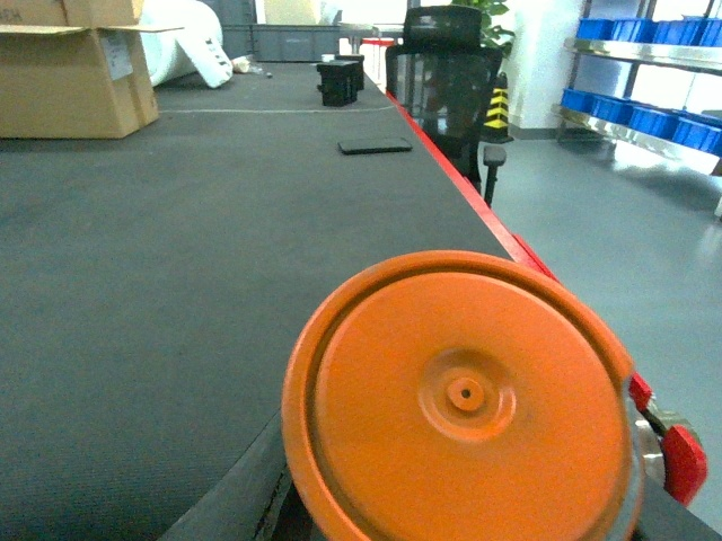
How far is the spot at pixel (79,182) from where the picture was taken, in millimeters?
~864 millimeters

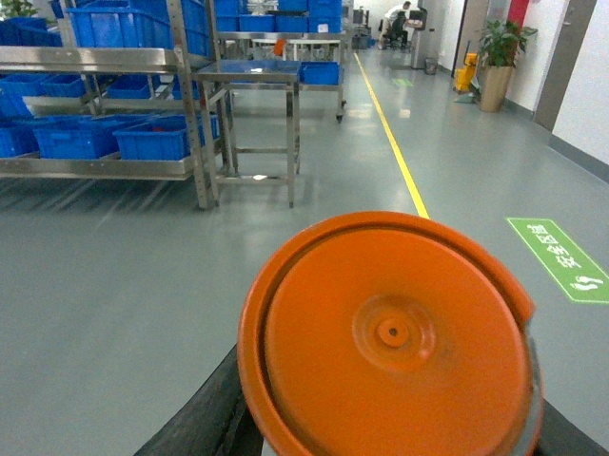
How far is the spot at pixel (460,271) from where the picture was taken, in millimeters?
~67 millimeters

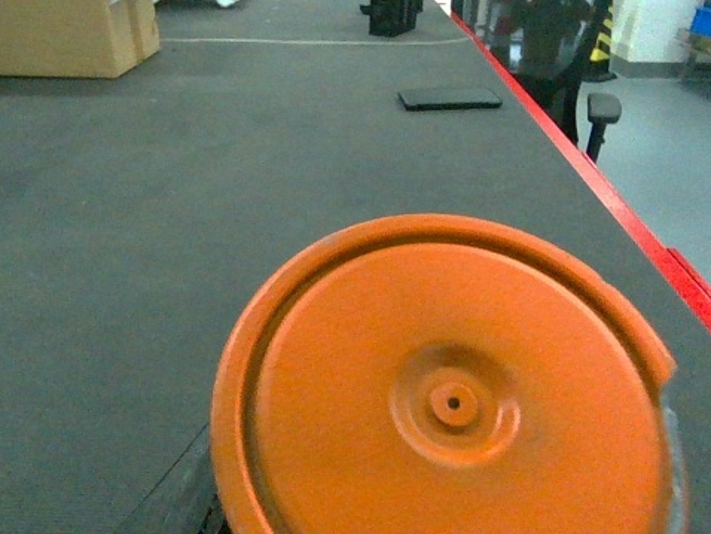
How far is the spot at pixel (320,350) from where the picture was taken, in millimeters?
~66 millimeters

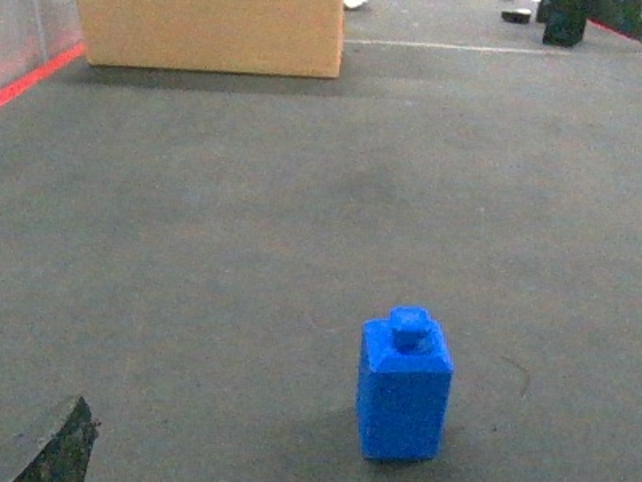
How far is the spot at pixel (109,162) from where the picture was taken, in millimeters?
~787 millimeters

